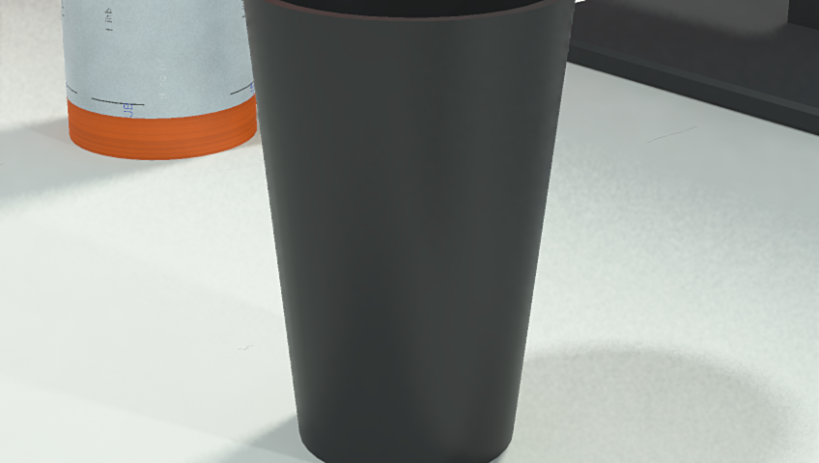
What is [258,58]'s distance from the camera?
0.390 meters

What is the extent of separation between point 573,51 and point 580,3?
0.206 ft

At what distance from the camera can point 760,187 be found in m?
0.600

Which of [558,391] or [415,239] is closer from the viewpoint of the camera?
[415,239]

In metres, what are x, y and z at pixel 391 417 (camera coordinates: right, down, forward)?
(-0.004, 0.042, 0.407)

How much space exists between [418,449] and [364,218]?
0.059 m

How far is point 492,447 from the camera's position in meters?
0.421

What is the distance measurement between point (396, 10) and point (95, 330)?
0.418ft

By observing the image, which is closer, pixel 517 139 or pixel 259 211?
pixel 517 139

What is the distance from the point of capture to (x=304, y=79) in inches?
14.86

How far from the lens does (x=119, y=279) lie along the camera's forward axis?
1.717 ft

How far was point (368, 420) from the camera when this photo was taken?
40.8cm

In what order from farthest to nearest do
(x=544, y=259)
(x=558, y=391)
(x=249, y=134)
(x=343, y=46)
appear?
(x=249, y=134) > (x=544, y=259) > (x=558, y=391) > (x=343, y=46)

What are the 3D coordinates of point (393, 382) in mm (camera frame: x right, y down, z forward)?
(-4, 33, 402)

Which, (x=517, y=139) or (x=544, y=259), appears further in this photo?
(x=544, y=259)

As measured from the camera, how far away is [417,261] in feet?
1.275

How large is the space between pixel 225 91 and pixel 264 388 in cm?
18.9

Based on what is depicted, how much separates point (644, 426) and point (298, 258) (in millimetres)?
99

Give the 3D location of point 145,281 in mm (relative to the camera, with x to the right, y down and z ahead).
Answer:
(-76, 14, 522)

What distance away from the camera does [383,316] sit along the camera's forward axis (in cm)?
39.5

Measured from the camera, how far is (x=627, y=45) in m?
0.725

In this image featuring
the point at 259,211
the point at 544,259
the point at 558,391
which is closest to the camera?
the point at 558,391
